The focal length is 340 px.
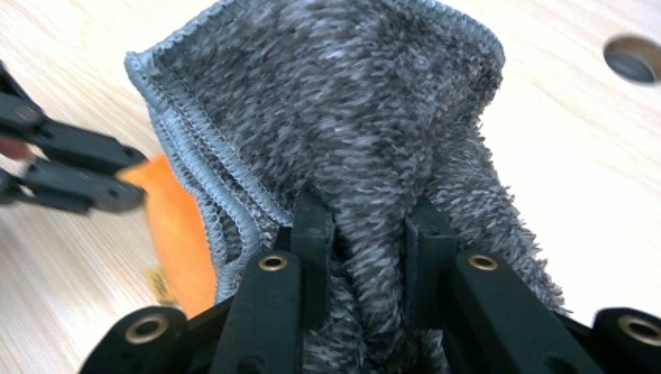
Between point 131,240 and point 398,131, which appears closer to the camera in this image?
point 398,131

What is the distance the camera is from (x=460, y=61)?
0.097m

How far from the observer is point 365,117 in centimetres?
8.5

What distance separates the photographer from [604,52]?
0.268 metres

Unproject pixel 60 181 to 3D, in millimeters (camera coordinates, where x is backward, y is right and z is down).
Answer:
(-128, -103, -2)

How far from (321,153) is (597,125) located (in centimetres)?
25.1

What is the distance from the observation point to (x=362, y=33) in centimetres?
8.7

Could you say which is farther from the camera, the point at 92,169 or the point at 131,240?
the point at 131,240

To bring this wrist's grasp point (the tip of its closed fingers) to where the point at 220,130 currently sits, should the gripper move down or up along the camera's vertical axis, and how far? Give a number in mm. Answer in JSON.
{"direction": "up", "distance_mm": 22}

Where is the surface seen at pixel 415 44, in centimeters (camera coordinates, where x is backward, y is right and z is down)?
(-9.3, 2.4, -3.9)

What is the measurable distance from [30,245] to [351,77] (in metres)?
0.250

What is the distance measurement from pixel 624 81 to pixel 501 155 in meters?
0.122

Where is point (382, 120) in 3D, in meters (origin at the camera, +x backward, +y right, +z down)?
(-0.086, 0.013, -0.017)

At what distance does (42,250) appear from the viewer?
8.57 inches

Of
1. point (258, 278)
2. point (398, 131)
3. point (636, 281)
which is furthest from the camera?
point (636, 281)

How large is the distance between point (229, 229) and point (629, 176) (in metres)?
0.263

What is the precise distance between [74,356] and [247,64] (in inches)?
8.14

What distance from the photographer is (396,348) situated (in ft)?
0.264

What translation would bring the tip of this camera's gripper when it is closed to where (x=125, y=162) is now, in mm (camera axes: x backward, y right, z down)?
(-24, -92, -16)

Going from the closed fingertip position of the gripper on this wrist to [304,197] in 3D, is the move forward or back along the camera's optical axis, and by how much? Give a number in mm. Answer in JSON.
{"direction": "back", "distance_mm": 21}

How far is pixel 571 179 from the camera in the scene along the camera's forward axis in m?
0.225

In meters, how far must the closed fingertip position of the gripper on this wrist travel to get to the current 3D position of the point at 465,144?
0.042

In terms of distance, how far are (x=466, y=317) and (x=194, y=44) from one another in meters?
0.090

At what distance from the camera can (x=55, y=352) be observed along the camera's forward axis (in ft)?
0.635

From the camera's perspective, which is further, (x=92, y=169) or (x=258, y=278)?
(x=92, y=169)

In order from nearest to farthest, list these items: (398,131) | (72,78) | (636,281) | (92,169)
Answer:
(398,131) < (92,169) < (636,281) < (72,78)

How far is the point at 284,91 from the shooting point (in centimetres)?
9.0
